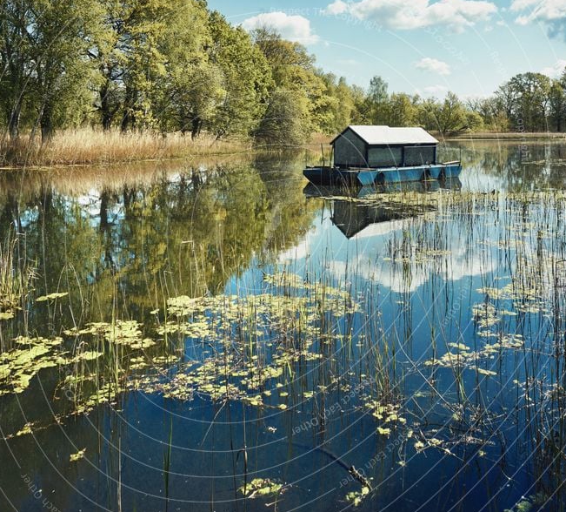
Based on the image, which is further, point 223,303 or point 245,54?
point 245,54

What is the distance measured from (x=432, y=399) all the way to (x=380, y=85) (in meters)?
80.7

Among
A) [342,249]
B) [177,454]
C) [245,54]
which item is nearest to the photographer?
[177,454]

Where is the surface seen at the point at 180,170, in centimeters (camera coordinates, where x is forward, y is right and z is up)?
(2852, -580, 484)

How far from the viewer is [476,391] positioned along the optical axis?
457cm

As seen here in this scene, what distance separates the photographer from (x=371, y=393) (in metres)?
4.59

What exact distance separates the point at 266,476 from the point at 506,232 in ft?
30.3

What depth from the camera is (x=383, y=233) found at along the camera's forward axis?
11.5 metres

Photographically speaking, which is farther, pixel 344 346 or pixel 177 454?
pixel 344 346

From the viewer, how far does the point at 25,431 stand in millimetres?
3956

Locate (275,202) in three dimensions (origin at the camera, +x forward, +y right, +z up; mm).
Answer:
(17264, -270, 1823)

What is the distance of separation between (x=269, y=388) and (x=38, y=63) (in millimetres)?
26992

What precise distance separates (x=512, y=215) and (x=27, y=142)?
76.2 feet

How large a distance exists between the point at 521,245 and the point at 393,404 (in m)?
6.54

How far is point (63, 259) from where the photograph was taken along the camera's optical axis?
30.1 ft

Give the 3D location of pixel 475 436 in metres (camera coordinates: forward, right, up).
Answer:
(3.94, 1.47, -1.38)

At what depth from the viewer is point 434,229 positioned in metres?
11.5

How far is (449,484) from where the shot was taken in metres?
3.41

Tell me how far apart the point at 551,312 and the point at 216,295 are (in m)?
4.32

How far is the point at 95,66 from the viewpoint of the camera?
28.2 metres

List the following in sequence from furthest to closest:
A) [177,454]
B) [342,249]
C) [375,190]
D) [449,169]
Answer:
[449,169]
[375,190]
[342,249]
[177,454]

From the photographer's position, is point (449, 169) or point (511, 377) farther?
point (449, 169)

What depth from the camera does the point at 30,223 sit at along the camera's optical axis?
39.6 feet
